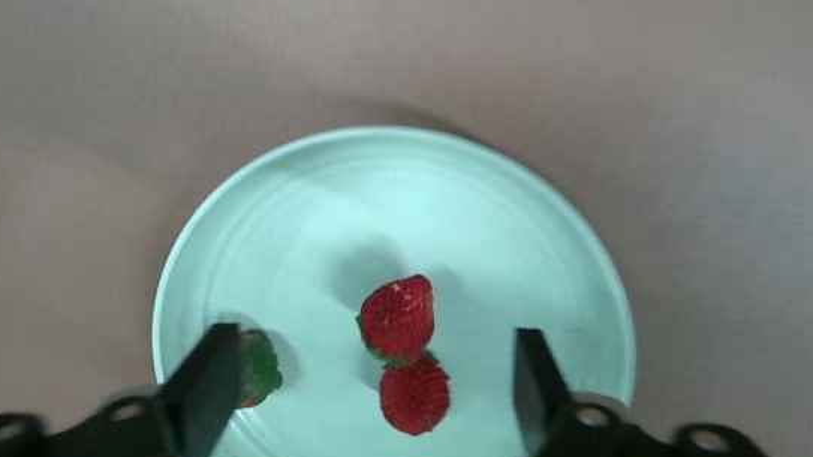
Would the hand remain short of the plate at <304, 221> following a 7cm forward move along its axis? yep
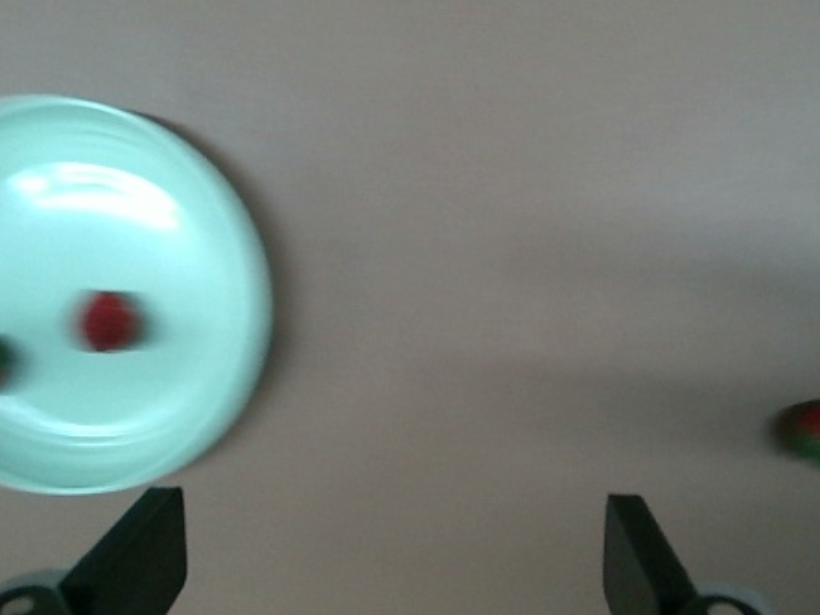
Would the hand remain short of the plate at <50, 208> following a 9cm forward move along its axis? yep
